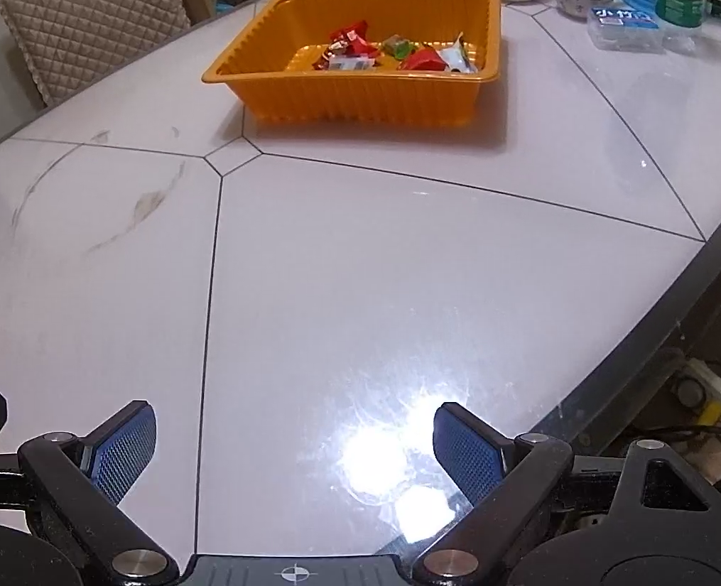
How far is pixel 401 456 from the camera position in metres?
0.29

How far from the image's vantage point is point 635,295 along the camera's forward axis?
331mm

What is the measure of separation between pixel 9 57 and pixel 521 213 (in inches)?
58.45

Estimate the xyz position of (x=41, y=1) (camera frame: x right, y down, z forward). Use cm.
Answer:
(-73.8, -70.2, 95.4)

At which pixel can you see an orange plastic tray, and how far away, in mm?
[359, 99], 458 mm

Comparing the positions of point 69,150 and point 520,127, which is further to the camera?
point 69,150

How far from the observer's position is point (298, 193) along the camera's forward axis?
440 mm

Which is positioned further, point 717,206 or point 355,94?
point 355,94

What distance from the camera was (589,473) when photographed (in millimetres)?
85

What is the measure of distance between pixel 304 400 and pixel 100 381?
6.17 inches

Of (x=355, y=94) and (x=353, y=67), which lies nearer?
(x=355, y=94)

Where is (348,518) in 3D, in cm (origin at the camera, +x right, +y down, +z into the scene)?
(-0.4, 12.4, 27.6)

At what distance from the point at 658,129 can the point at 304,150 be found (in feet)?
1.11

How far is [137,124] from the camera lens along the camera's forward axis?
561 mm

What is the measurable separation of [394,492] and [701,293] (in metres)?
0.25

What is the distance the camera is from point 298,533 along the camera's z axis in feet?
0.90

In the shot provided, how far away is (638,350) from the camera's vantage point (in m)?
0.31

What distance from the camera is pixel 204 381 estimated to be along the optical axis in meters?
0.34
